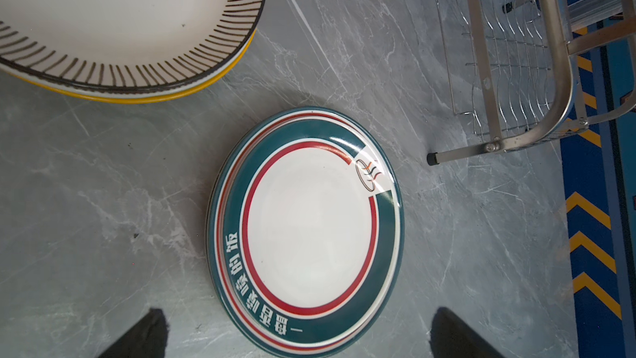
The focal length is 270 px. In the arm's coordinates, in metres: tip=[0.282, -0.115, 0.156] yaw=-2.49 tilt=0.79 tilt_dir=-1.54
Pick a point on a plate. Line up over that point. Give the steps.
Plate: at (306, 209)
Going straight down, the gripper lands at: (221, 268)
Offset right in the image ~ 0.080 m
Offset up in the image ~ 0.039 m
Image right, in the arm's axes = (cos(yaw), sin(yaw)) = (cos(-2.49), sin(-2.49)) = (-0.795, -0.606)
Image up, in the arm's axes = (-sin(yaw), cos(yaw)) = (0.606, -0.795)
Move = offset right * image right + offset up * image up = 0.080 * (-0.795, -0.606) + 0.039 * (0.606, -0.795) = (-0.040, -0.079) m
Target = tip + move = (0.282, -0.115) + (-0.040, -0.079) = (0.242, -0.194) m
Length of the move = sqrt((-0.040)**2 + (-0.079)**2) = 0.089 m
Lined up already (within 0.02 m)? 0.089 >= 0.02, so no
